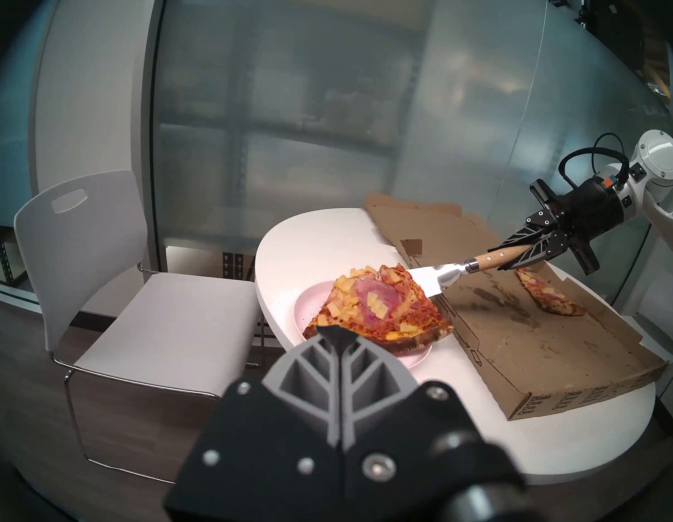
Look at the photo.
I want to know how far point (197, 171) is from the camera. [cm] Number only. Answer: 95.1
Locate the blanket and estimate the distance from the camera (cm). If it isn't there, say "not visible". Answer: not visible
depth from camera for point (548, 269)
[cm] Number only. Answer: 65.8
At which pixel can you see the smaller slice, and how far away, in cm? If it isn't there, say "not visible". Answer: (548, 296), 52.7 centimetres
